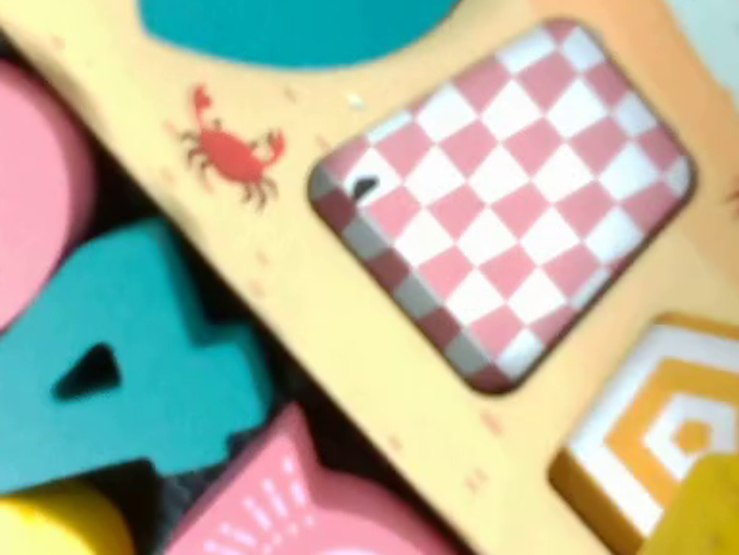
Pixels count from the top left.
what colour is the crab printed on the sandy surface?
the crab is red.
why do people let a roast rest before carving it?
so it keeps its juices
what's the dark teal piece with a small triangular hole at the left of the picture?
it's a chunky piece shaped like the number 4.
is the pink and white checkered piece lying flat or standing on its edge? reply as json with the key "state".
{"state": "lying flat"}
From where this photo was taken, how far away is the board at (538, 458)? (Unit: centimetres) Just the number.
14.1
